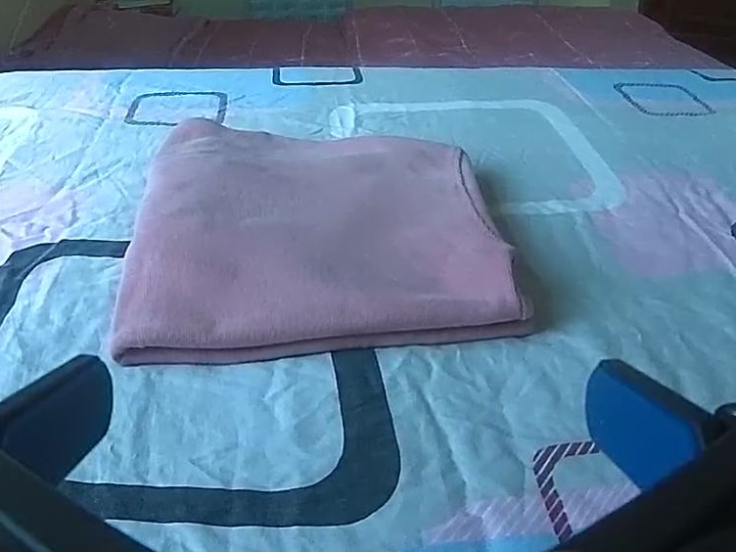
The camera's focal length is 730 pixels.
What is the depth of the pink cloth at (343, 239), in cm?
47.7
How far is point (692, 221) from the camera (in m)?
0.563
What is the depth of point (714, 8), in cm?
338.1
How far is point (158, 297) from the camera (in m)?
0.420
